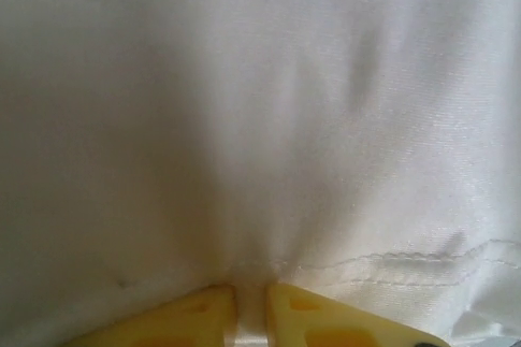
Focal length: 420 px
Next target the folded t-shirt at (239, 84): what gripper-frame move gets the fingertips there? I need it in inches. Roughly is fine. 0 in left; 2 in up; 0 in forward
Would you say the stitched hem at (432, 261) is less than 6 in from the gripper's fingertips? yes
